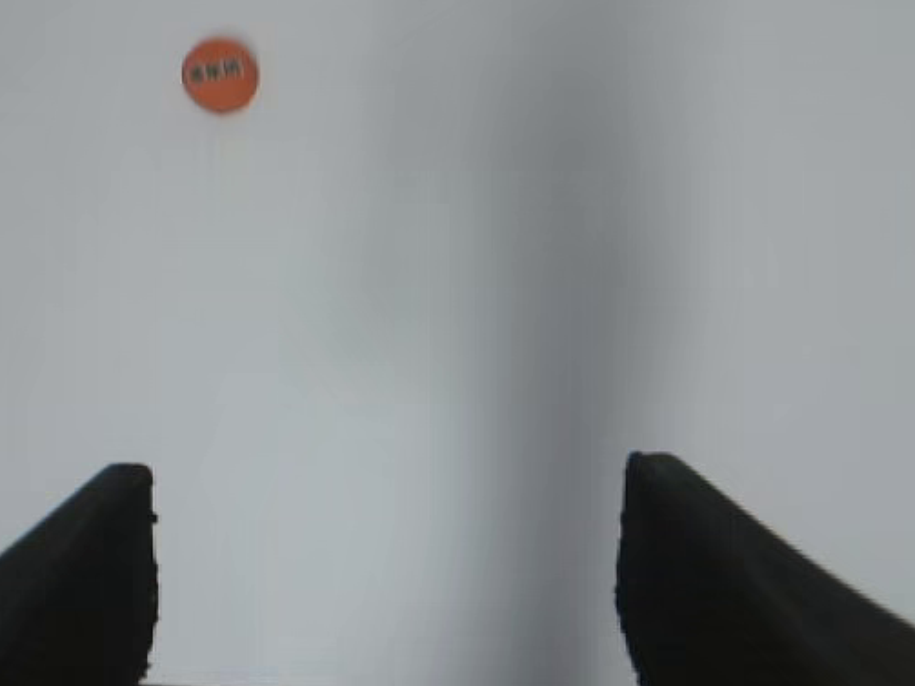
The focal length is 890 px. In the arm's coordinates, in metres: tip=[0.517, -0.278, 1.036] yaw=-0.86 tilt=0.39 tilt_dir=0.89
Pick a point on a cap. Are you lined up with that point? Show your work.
Cap: at (222, 75)
Going straight down, the gripper lands at: (425, 372)
Gap right in the picture ~ -0.087 m
Gap up in the picture ~ 0.128 m
Picture right, in the arm's axes = (cos(yaw), sin(yaw)) = (cos(-0.86), sin(-0.86)) = (0.652, -0.758)
Picture up, in the arm's axes = (-sin(yaw), cos(yaw)) = (0.758, 0.652)
Move = gap right * picture right + gap up * picture up = -0.087 * (0.652, -0.758) + 0.128 * (0.758, 0.652) = (0.040, 0.149) m
New position = tip + move = (0.517, -0.278) + (0.040, 0.149) = (0.557, -0.129) m
Length of the move = sqrt(0.040**2 + 0.149**2) = 0.154 m
Lined up (within 0.02 m)? 0.154 >= 0.02, so no
